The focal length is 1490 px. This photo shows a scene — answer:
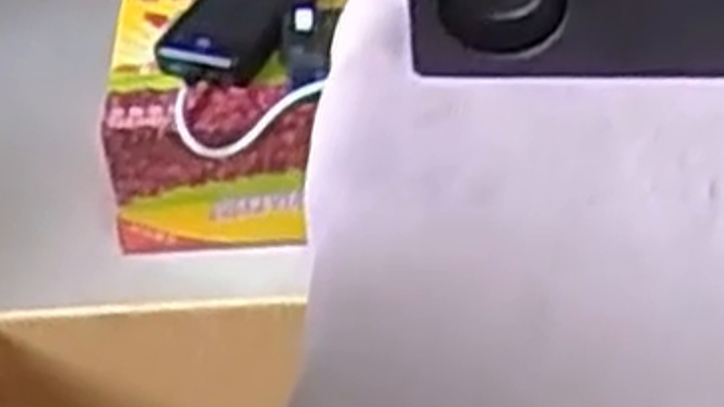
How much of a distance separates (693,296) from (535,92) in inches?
3.69

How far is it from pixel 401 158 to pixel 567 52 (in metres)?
0.057

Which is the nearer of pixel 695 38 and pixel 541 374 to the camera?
pixel 541 374

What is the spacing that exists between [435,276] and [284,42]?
81.0cm

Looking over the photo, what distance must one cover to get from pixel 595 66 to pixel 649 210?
6.5cm

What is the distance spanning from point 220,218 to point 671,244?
0.843 meters

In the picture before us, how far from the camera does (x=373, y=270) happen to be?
1.117ft

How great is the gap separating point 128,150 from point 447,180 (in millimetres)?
766

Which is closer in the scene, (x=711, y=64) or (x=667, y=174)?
(x=667, y=174)

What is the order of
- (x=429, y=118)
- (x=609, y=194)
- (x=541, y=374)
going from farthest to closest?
(x=429, y=118)
(x=609, y=194)
(x=541, y=374)

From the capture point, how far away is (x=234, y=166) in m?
1.116

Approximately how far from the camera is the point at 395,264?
1.118 feet

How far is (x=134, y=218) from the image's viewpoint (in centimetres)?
113.8

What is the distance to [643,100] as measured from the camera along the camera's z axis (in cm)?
38.6

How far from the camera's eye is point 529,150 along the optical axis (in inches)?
14.54

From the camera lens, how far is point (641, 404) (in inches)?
11.60

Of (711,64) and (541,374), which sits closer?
(541,374)

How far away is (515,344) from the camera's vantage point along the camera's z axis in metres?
0.311

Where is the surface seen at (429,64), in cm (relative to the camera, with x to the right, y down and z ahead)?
(1.8, -3.7, 39.8)

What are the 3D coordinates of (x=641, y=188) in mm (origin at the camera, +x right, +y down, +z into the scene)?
(66, -4, 350)

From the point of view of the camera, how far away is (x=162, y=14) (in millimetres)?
1244

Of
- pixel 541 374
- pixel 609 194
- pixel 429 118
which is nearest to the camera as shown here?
pixel 541 374

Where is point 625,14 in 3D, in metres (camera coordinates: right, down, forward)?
(0.069, -0.049, 0.386)
